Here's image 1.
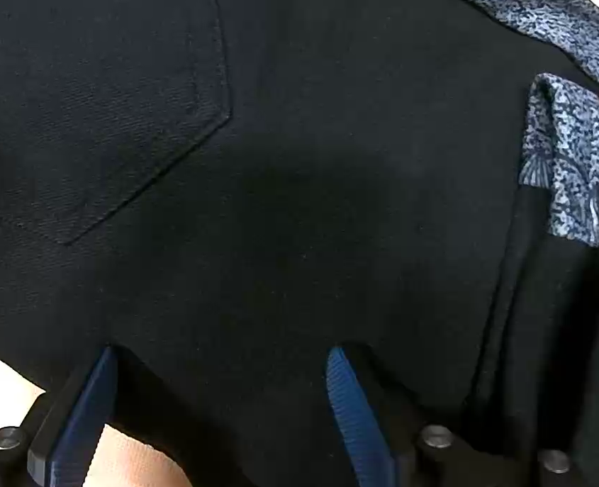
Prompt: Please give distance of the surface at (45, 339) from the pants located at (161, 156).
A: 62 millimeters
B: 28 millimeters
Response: A

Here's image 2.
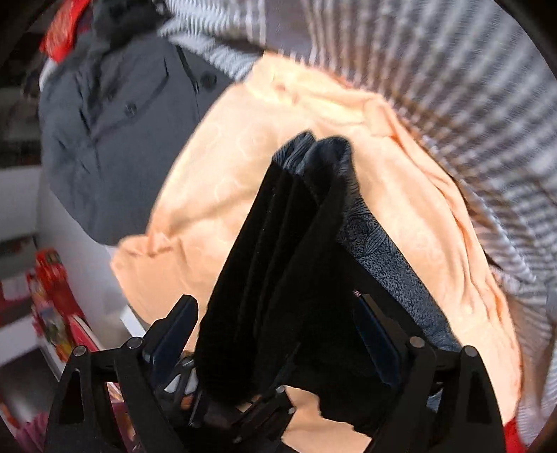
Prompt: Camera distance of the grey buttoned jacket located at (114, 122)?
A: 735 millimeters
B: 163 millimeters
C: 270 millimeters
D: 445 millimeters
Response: C

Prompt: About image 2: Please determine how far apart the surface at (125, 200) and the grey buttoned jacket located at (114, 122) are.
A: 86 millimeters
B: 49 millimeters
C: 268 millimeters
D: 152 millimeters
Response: D

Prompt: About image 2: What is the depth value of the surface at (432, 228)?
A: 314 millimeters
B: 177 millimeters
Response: B

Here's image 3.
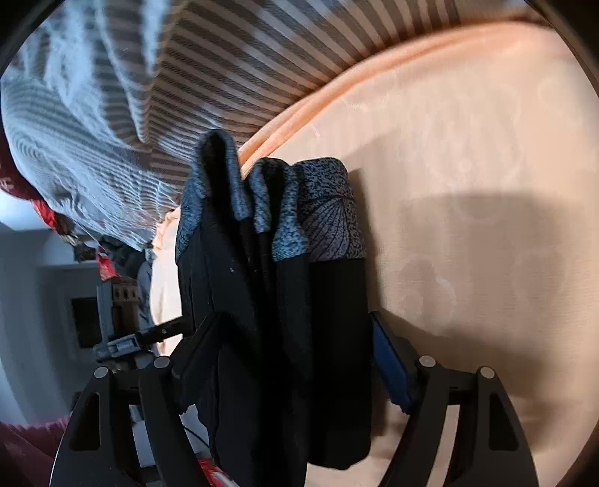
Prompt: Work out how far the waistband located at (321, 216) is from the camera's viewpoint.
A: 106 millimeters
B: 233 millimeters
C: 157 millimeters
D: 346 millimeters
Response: A

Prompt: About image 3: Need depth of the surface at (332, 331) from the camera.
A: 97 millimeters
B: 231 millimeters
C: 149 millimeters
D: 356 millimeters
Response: A

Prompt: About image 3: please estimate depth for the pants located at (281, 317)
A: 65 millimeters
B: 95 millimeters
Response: B

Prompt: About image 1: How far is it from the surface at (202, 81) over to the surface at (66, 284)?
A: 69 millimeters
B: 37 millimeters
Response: A

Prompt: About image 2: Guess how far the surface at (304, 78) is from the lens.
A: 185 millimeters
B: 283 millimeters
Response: A

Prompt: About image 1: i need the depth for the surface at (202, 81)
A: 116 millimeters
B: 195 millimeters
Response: A

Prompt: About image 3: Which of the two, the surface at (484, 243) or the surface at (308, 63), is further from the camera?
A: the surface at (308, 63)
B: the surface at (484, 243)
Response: A

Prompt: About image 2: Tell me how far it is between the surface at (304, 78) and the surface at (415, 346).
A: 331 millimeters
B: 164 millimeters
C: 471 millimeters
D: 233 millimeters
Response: D

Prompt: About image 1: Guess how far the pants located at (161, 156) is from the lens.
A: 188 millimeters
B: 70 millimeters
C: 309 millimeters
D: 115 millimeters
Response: D

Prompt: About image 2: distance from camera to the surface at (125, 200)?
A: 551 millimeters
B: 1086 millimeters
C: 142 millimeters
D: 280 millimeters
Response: D

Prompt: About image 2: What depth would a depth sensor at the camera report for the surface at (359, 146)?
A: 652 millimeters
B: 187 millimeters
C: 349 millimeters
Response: B

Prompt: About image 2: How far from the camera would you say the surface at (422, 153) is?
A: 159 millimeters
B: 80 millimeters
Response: A

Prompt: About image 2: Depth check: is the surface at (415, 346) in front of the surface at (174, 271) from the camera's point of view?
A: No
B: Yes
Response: B

